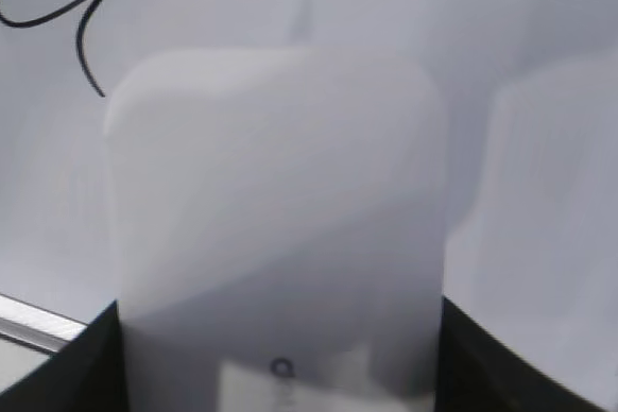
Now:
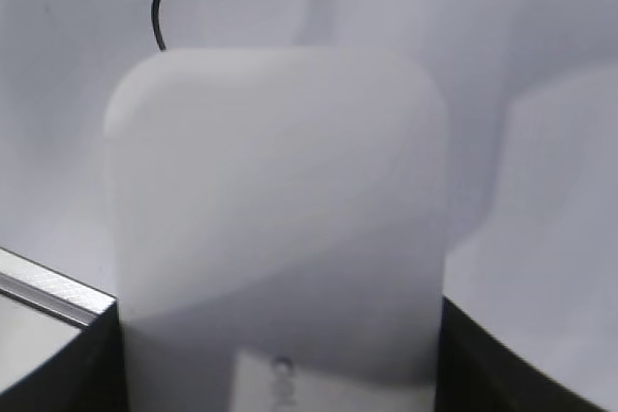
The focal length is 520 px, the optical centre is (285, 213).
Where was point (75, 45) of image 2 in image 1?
[26, 81]
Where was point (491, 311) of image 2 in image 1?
hidden
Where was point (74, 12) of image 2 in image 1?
[23, 51]
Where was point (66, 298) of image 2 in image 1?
[36, 327]
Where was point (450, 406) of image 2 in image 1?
on the gripper
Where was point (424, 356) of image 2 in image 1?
on the gripper
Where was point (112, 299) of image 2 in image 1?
[79, 325]
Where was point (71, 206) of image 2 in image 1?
[34, 236]
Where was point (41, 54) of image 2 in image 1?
out of view
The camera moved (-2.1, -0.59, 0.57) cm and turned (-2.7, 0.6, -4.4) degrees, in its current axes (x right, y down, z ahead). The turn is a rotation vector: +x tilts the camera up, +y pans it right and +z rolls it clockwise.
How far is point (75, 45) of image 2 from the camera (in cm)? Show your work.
Same point in image 1: (26, 81)
Lens distortion: small
With the camera's turn undone = (26, 81) rotated by (2.7, -0.6, 4.4) degrees = (28, 34)
Shift in x = 28 - 75 = -47 px
Pixels from centre = 28 - 285 = -257 px
Depth = (focal length × move right - pixels from centre × move ahead) / shift = (520 × (-2.1) - (-257) × 0.57) / (-47) = (-1092 - (-146.49)) / (-47) = -945.51 / (-47) = 20.1 cm
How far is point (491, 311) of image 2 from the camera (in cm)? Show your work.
Same point in image 1: hidden, so can't triangulate
Depth by eye ≈ 21.9 cm
